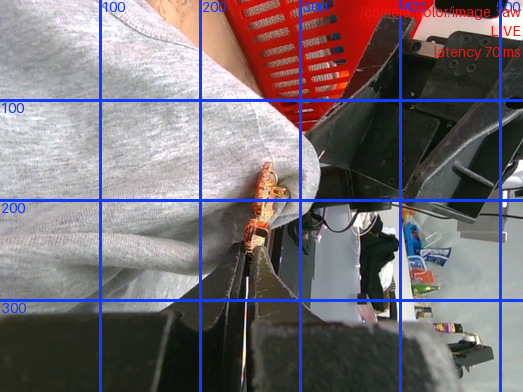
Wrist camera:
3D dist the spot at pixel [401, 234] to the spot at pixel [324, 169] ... 95.4 inches.
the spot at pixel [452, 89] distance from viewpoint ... 7.6 inches.
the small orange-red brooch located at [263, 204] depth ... 5.0 inches.
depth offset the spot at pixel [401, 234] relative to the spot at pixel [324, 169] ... 85.2 inches.
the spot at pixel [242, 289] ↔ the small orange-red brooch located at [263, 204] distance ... 1.6 inches.
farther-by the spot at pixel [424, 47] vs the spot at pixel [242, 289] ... 4.3 inches.
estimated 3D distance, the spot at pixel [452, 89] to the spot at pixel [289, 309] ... 7.3 inches.
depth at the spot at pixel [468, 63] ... 7.4 inches.
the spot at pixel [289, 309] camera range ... 3.0 inches.
